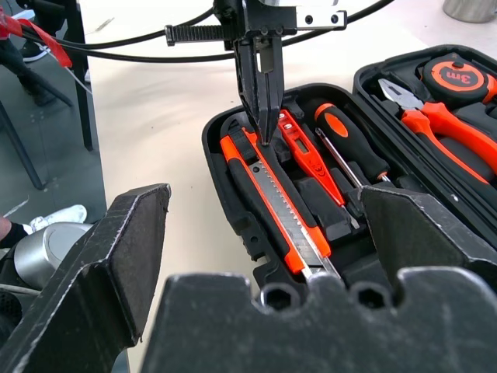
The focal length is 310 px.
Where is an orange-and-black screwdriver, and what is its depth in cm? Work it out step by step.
Position in the image: (349, 140)
Edge pixels: (338, 149), (360, 130)
Apparent span = sqrt((360 - 338)**2 + (149 - 130)**2) = 29 px
Physical span ~ 2.4 cm
Depth = focal length * physical span / apparent span = 310 * 2.4 / 29 = 25.7 cm
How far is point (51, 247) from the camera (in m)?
0.35
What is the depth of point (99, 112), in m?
0.33
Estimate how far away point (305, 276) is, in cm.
18.8
